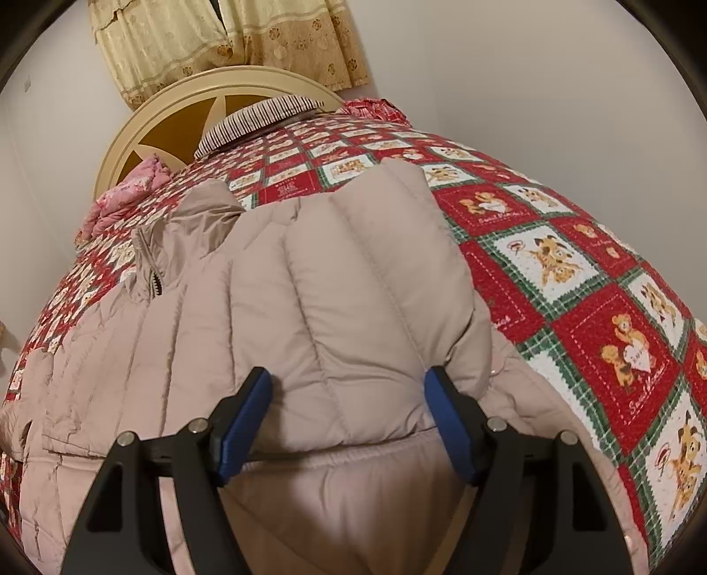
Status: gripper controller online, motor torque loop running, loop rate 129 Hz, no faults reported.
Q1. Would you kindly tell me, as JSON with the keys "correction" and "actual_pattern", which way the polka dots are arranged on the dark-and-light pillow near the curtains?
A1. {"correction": "The pillow does not have polka dots.", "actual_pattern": "stripes"}

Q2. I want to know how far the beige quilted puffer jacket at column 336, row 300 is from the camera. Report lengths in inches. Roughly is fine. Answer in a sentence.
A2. From the lens, the beige quilted puffer jacket at column 336, row 300 is about 5 inches away.

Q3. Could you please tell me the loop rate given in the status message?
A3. The loop rate is 129 Hz.

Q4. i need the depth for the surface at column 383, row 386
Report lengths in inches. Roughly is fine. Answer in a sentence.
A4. In camera coordinates, the surface at column 383, row 386 has a depth of 4 inches.

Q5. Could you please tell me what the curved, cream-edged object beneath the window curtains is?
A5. A headboard.

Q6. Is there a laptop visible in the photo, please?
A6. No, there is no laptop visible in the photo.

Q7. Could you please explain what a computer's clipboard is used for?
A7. A clipboard temporarily holds copied or cut data so that it can be pasted elsewhere.

